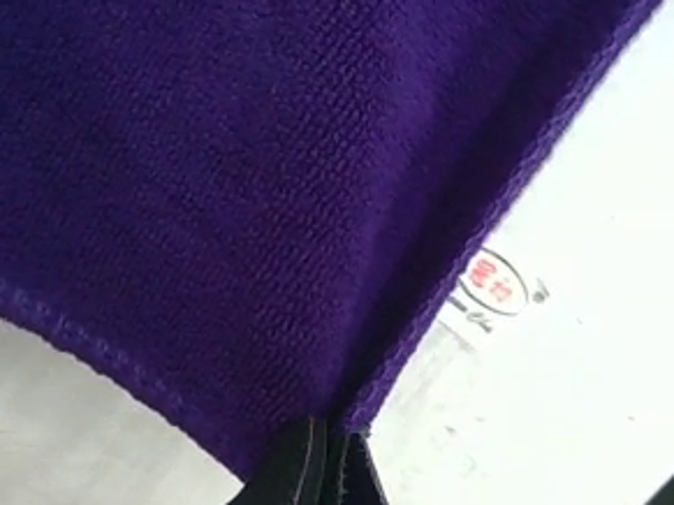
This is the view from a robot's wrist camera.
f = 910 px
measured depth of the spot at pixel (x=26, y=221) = 14.0 cm.
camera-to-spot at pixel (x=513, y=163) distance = 15.9 cm.
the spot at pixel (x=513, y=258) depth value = 21.5 cm.
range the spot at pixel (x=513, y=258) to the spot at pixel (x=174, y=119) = 9.9 cm.
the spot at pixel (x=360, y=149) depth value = 15.2 cm.
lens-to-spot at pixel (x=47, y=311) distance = 14.4 cm.
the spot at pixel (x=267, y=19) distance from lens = 14.6 cm.
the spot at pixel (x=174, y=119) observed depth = 14.6 cm.
